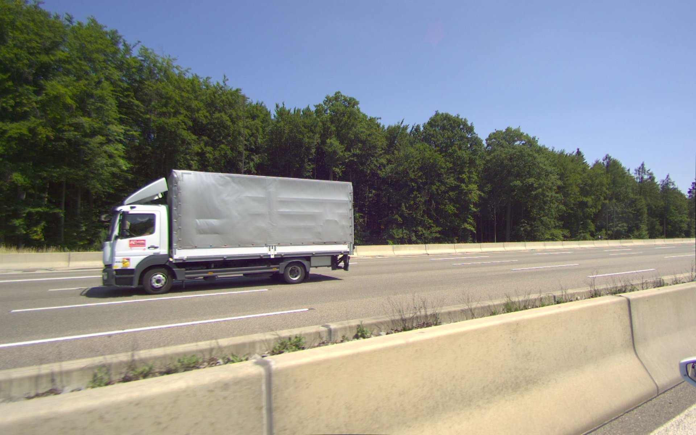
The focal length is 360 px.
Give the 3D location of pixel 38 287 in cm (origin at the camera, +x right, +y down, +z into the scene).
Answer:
(-955, 199, 1092)

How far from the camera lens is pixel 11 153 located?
36.3 meters

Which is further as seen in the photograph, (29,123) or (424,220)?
(424,220)

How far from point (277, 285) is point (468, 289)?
19.2 feet

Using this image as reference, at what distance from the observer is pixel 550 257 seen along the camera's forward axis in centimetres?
2228

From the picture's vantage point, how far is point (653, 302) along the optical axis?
373cm

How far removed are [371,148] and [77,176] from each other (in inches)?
1544

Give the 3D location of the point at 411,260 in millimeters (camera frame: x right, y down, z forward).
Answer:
(3575, 2276, 20798)

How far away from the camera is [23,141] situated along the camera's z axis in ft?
119

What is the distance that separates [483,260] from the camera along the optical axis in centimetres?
2052

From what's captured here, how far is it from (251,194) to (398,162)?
176 ft

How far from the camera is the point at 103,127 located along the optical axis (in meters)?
40.3

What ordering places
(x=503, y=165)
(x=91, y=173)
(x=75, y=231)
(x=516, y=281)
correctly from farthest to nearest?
(x=503, y=165) > (x=75, y=231) > (x=91, y=173) > (x=516, y=281)

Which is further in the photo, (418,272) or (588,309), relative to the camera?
(418,272)

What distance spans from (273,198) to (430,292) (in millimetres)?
5916

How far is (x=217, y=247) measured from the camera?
11.2 meters

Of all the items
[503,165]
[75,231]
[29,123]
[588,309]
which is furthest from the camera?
[503,165]

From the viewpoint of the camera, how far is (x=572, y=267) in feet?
53.8

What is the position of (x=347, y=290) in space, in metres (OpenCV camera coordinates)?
(-0.09, 1.93, 10.28)

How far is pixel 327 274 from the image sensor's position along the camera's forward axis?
13169 millimetres

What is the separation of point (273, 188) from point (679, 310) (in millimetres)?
10409

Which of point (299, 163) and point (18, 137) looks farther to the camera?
point (299, 163)

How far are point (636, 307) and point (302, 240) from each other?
10.1 m
